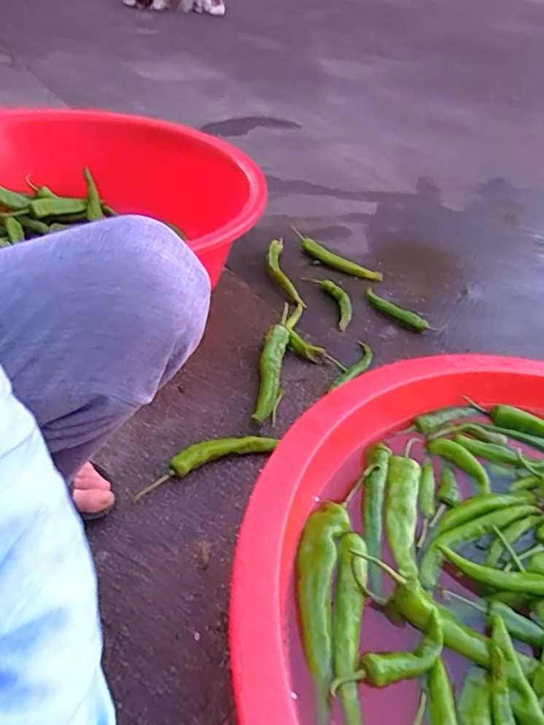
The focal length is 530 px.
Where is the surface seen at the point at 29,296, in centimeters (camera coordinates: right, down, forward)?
(-15.5, -4.2, 34.0)

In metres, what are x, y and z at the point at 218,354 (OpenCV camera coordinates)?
(-0.089, -0.013, 0.888)

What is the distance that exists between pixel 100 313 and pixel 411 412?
44.8 centimetres

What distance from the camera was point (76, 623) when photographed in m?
0.210

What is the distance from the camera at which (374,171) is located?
1.592 m

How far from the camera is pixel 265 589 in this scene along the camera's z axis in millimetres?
426

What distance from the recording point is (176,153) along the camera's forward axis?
3.507 feet

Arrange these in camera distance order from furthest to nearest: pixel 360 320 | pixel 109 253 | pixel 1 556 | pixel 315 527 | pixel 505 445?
pixel 360 320, pixel 505 445, pixel 315 527, pixel 109 253, pixel 1 556

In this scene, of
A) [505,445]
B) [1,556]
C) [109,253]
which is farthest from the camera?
[505,445]

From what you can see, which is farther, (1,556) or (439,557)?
(439,557)

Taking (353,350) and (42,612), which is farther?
(353,350)

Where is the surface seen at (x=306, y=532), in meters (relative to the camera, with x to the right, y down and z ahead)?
(0.035, 0.172, 0.539)

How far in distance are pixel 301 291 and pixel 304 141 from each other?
823 mm

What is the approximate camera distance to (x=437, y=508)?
1.912 feet

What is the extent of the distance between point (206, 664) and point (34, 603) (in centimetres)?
38.8

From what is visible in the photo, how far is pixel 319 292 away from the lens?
108.7cm

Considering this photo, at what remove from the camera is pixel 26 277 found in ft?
1.127

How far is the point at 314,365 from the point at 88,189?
626mm

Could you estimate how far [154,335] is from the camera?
0.346m

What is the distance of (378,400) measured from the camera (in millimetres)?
653

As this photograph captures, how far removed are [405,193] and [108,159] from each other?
32.55 inches

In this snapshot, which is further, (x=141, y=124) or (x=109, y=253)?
(x=141, y=124)

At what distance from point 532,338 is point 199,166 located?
751 millimetres
